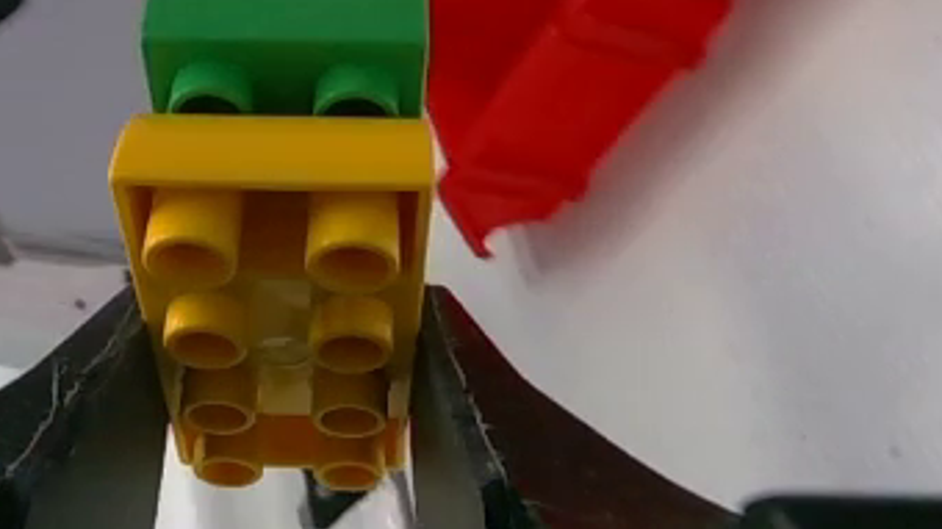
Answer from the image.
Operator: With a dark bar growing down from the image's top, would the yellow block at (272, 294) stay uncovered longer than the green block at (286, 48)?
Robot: Yes.
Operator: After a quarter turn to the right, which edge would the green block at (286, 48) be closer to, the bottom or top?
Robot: Top.
